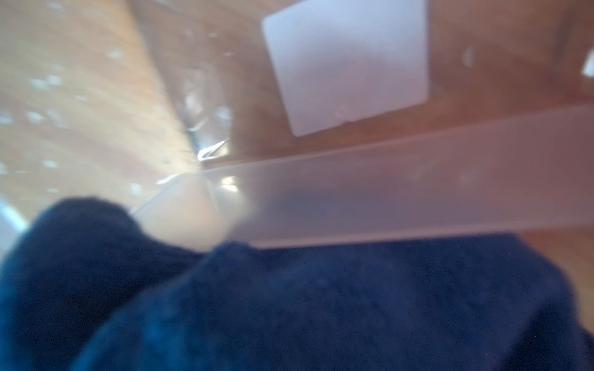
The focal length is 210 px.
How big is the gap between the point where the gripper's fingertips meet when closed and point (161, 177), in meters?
0.083

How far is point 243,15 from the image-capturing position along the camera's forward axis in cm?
6.8

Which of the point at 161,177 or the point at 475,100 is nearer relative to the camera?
the point at 475,100

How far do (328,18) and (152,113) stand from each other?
0.077m

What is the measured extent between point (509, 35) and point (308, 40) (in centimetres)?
6.0

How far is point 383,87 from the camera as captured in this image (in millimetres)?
73

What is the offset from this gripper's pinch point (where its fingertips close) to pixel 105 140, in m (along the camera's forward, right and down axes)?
(0.002, -0.087, -0.068)

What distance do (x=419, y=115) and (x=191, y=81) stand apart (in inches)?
3.40

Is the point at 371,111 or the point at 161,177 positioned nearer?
the point at 371,111

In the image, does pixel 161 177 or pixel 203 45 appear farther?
pixel 161 177

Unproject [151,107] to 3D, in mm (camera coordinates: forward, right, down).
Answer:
(87, -58, -29)

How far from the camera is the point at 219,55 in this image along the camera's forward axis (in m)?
0.074

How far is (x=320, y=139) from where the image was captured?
8.5cm

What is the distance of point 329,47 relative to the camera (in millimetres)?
69

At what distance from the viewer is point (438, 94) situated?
73mm

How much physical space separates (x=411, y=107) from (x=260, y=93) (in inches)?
2.19

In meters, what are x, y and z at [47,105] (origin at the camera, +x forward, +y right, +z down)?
(0.092, -0.108, -0.031)

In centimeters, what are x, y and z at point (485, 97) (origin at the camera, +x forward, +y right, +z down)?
(7.2, 6.8, -2.7)

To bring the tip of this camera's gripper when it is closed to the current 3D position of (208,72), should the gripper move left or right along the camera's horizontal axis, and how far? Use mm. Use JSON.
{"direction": "left", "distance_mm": 31}

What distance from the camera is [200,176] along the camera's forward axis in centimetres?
10.6

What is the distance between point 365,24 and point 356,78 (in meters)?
0.015

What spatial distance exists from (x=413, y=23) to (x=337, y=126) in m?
0.036

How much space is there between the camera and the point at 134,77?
8.2cm

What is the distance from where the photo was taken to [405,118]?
7.8 centimetres
